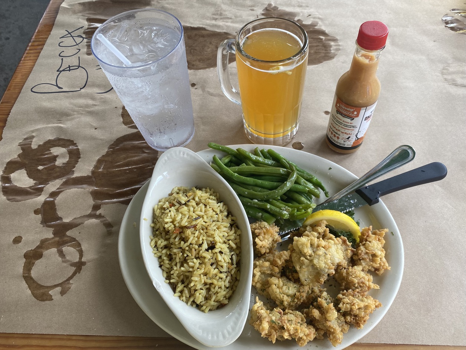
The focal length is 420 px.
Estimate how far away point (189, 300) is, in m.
0.399
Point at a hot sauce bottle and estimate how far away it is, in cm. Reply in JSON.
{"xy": [357, 91], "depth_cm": 43.7}
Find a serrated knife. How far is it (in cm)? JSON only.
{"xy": [380, 189], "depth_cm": 45.2}
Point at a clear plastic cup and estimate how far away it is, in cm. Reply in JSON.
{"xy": [149, 74], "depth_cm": 43.5}
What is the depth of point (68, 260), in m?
0.469
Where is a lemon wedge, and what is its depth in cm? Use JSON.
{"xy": [335, 221], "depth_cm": 42.8}
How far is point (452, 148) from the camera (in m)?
0.521
